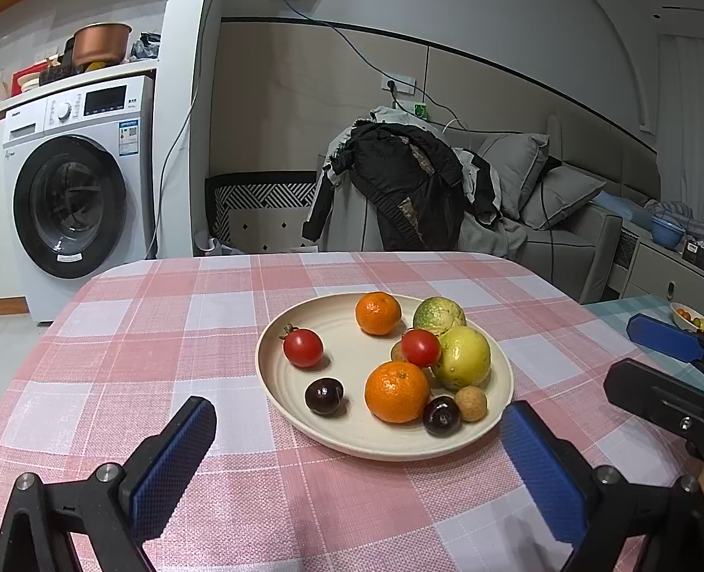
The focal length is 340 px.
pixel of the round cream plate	(277, 380)
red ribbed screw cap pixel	Not found.
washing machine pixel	(84, 197)
